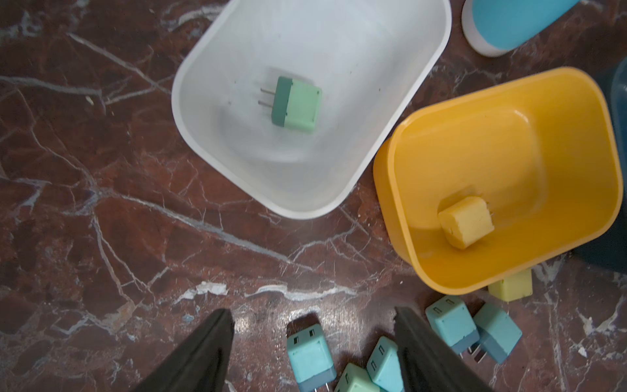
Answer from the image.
### How much does the wrist need to advance for the fingertips to be even with the mint green plug at (298,105) (centimetres)?
16.8 cm

### The yellow plug at (467,222), left or right of the fingertips, and how much (centimetres)?
Right 16.9 cm

### if the hand moves 20 cm straight ahead, does it still fall short of the yellow plug at (467,222)
No

### For alignment with the mint green plug at (298,105), how much vertical motion in the tool frame does the gripper need (centimetres)?
Up 6.4 cm

### Left or right: where is the mint green plug at (298,105) relative to the jaws?
Left

